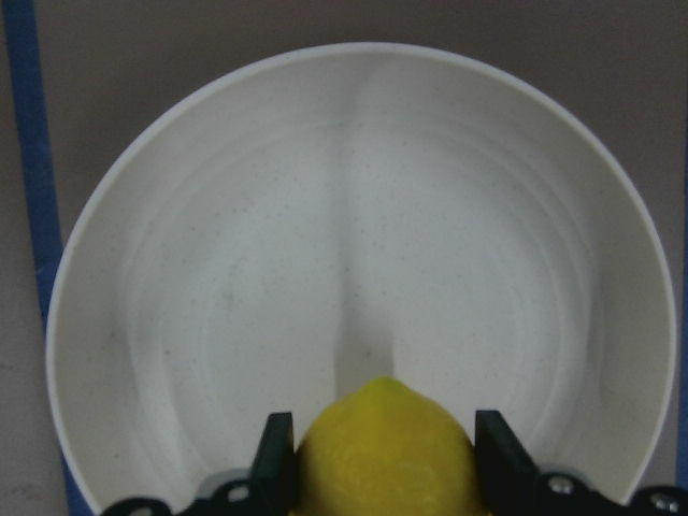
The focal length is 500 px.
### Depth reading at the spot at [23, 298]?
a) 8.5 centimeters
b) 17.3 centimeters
b) 17.3 centimeters

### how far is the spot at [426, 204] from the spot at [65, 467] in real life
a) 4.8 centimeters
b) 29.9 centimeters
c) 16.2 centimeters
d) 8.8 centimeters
c) 16.2 centimeters

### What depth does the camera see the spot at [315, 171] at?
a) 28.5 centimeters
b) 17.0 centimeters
b) 17.0 centimeters

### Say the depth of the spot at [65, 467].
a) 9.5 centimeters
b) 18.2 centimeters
b) 18.2 centimeters

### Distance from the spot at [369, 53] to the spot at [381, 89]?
1.4 centimeters

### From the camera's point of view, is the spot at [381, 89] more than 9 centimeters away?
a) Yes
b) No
a) Yes

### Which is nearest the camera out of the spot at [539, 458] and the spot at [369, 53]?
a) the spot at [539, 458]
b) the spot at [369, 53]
b) the spot at [369, 53]

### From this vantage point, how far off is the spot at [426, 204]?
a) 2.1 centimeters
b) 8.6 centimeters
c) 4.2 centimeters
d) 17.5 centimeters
d) 17.5 centimeters

